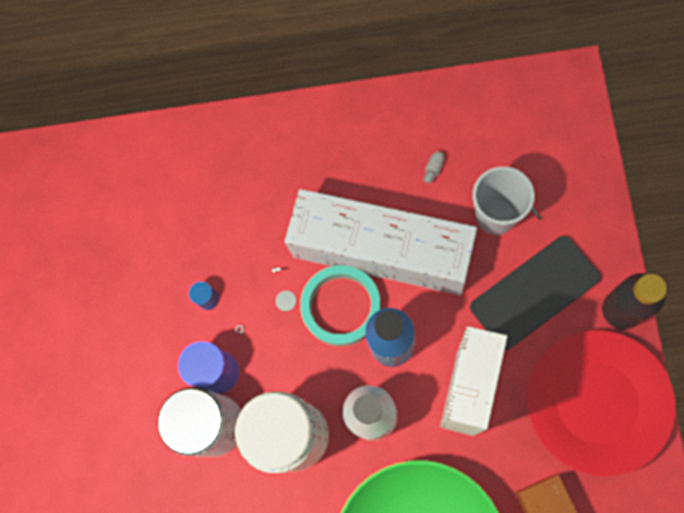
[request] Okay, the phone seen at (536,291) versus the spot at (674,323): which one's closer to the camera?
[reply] The phone seen at (536,291).
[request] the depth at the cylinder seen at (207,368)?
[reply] Approximately 0.857 m.
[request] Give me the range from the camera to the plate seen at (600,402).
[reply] Approximately 0.879 m.
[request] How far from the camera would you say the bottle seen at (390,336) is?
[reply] Approximately 0.787 m.
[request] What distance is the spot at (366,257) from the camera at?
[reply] Approximately 0.884 m.
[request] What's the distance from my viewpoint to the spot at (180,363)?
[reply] Approximately 0.861 m.
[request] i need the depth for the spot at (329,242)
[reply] Approximately 0.893 m.
